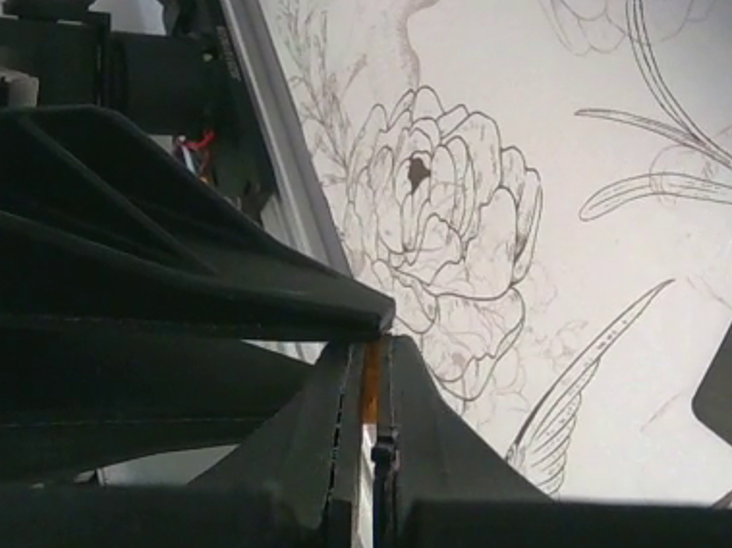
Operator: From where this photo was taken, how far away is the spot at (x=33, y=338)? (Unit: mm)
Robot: 144
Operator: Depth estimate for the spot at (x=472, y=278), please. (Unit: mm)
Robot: 299
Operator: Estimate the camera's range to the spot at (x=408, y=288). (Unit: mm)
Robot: 336
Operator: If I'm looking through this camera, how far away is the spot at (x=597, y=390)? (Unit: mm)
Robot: 249
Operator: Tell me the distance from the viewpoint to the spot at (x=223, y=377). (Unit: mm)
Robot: 150
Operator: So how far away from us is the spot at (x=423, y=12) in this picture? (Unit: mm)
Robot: 311
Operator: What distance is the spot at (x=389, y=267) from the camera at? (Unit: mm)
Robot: 348
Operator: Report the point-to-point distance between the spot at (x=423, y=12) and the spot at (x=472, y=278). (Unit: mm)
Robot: 112
